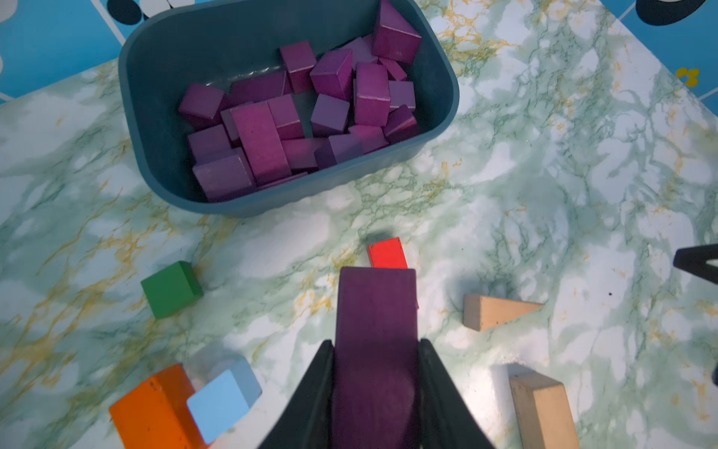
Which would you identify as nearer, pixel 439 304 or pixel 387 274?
pixel 387 274

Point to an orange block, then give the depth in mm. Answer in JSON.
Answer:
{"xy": [152, 408], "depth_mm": 160}

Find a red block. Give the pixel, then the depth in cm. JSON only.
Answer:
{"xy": [386, 253], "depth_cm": 22.1}

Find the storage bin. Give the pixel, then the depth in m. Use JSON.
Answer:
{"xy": [155, 116], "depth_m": 0.190}

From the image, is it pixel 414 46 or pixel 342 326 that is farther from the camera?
pixel 414 46

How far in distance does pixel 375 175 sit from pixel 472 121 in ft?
0.431

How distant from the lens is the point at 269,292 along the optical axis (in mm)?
214

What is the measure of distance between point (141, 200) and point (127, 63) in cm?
10.2

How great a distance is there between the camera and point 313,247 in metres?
0.229

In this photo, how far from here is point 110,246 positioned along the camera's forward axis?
0.676 feet

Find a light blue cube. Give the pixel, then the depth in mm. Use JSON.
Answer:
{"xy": [223, 400], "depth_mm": 165}

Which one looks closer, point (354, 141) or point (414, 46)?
point (354, 141)

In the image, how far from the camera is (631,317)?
253 mm

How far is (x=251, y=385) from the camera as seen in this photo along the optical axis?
0.601 feet

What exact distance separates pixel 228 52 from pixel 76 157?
0.158m

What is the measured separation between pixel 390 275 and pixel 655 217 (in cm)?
37.2

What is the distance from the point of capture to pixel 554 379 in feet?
0.676

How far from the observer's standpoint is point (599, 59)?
346mm

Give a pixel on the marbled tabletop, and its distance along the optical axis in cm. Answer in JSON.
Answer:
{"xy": [544, 175], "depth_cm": 28.3}

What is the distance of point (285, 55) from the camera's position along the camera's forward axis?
0.792 ft

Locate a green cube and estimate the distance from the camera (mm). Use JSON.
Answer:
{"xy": [171, 289], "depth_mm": 191}

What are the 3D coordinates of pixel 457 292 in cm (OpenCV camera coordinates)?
(8.1, 7.2, 23.6)

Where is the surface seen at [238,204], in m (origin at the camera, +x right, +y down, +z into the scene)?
(-0.087, -0.004, 0.165)
